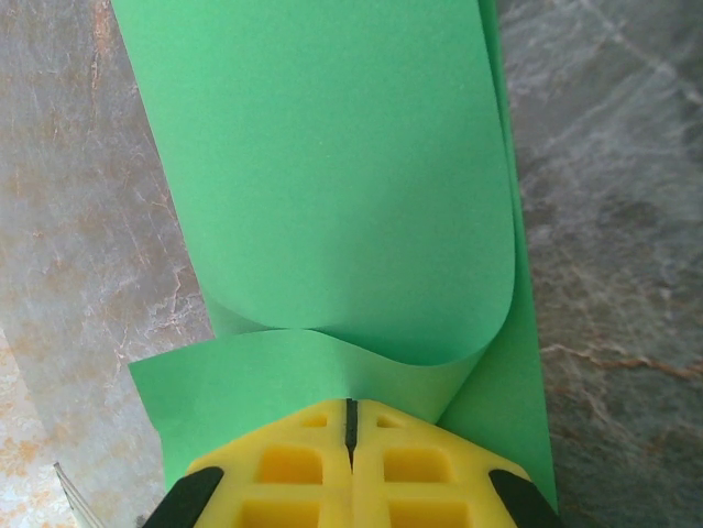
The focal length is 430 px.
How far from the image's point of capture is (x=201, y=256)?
12.0cm

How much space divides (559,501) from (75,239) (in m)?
0.214

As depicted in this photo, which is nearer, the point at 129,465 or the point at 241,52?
the point at 241,52

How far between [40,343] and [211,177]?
1.177 feet

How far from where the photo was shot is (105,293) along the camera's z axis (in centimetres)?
19.5

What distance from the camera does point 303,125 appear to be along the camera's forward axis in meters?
0.078

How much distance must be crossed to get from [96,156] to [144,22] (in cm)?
6.8

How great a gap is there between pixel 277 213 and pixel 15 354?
1.906 feet

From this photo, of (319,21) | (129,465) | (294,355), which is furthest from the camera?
(129,465)

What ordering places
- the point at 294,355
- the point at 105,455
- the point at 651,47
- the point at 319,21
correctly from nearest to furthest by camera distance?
the point at 651,47 → the point at 319,21 → the point at 294,355 → the point at 105,455

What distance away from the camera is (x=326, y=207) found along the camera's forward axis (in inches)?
3.19

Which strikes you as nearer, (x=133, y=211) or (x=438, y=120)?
(x=438, y=120)

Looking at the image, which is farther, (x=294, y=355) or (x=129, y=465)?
(x=129, y=465)

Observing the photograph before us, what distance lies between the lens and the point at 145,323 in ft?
0.560

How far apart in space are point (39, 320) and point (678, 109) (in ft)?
1.328

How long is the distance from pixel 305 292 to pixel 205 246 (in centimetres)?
3.9

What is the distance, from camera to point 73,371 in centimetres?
30.4

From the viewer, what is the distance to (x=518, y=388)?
6.6 centimetres

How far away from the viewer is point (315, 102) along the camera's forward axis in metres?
0.074

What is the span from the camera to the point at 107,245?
0.172 m

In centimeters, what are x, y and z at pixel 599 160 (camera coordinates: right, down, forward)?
(2.9, -1.2, 4.9)

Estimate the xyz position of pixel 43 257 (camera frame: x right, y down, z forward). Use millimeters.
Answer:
(-185, -4, 257)

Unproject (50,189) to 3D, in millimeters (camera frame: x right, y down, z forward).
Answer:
(-143, -35, 203)
